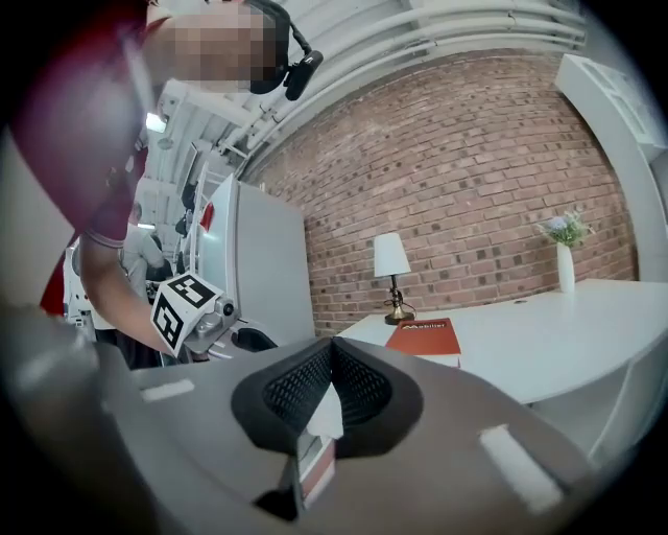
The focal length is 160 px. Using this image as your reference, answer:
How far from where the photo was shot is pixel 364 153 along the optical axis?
0.92 m

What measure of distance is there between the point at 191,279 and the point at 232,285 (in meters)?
0.48

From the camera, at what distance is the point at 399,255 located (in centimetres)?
62.4

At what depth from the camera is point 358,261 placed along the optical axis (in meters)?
0.94

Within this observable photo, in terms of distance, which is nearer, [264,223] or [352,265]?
[264,223]

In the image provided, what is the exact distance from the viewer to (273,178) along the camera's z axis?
1.50 m

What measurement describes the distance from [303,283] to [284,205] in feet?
1.72

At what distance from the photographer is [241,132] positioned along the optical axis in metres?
1.20

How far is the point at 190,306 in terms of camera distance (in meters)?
0.14

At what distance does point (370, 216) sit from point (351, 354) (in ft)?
2.97

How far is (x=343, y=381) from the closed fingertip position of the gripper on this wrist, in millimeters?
32

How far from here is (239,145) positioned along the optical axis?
1472 millimetres

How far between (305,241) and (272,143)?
4.840 feet

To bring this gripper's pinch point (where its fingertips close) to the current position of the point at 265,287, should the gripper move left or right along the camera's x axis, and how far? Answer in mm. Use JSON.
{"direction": "left", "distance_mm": 340}

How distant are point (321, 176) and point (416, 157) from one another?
0.69 m

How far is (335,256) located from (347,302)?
1.004ft

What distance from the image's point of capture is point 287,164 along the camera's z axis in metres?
1.38

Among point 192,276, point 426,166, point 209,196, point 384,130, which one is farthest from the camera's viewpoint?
point 209,196

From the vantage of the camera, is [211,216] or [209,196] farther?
[209,196]

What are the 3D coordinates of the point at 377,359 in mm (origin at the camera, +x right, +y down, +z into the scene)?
(23, 51, 76)

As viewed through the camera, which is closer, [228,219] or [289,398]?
[289,398]

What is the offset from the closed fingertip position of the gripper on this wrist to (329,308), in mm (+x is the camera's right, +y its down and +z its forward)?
(-30, 245, 935)

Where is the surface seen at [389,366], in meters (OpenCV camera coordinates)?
(0.028, 0.051, 0.069)

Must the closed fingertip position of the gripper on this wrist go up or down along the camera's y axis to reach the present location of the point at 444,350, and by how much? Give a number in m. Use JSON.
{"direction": "down", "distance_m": 0.123}

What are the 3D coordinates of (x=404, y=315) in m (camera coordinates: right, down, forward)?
(0.302, 0.217, 0.630)

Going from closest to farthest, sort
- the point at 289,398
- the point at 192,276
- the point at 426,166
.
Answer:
the point at 289,398, the point at 192,276, the point at 426,166

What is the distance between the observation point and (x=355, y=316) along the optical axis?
932 mm
